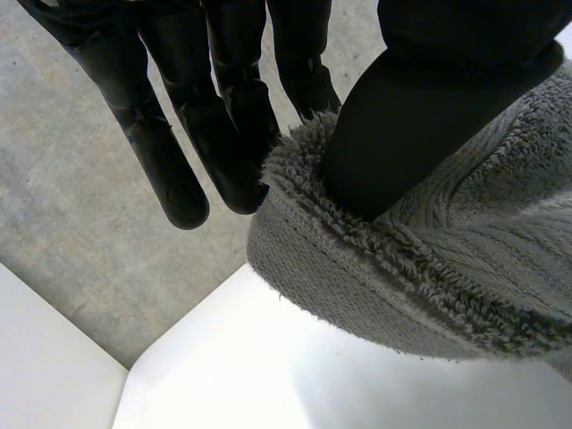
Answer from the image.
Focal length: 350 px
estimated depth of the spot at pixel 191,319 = 616 mm.
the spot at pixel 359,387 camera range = 259 mm.
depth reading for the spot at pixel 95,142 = 575 mm.
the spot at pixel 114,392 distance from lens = 556 mm.
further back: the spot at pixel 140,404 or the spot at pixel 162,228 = The spot at pixel 162,228.
